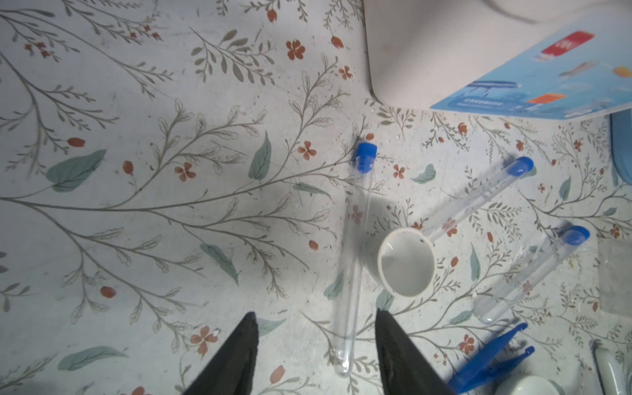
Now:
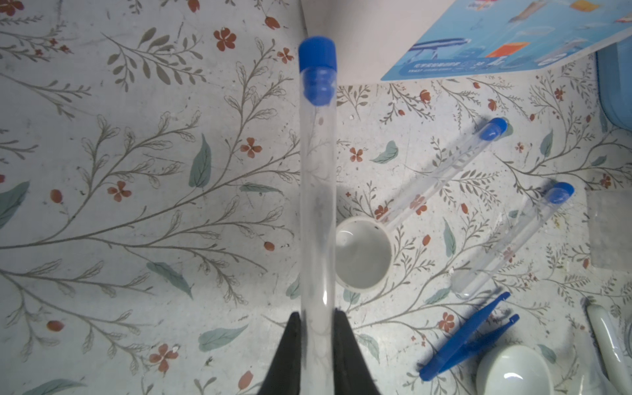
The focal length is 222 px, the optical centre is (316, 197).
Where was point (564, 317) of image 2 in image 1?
[574, 356]
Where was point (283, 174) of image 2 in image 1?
[332, 180]
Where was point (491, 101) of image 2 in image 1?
[519, 142]
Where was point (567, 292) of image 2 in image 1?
[577, 332]
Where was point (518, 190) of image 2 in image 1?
[538, 227]
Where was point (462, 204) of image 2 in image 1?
[488, 233]
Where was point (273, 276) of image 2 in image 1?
[314, 275]
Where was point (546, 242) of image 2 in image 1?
[561, 280]
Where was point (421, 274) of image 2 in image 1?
[448, 294]
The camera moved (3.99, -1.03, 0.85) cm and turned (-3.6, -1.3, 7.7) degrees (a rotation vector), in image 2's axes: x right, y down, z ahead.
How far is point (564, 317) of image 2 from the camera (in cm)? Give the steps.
Same point in image 1: (574, 356)
Lens distortion: small, but non-square pixels can throw off triangulation
Estimated depth ≈ 21.8 cm
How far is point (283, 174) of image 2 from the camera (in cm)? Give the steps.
Same point in image 1: (332, 180)
Lens distortion: small
With the camera's turn undone = (332, 180) rotated by (3.6, 1.3, -7.7) degrees = (334, 164)
Parallax in x = 334 - 283 = 51 px
Pixels from centre = 334 - 316 = 18 px
Depth = (focal length × move right - pixels from centre × move ahead) / parallax = (222 × 3.99 - 18 × 0.85) / 51 = (885.78 - 15.3) / 51 = 870.48 / 51 = 17.1 cm
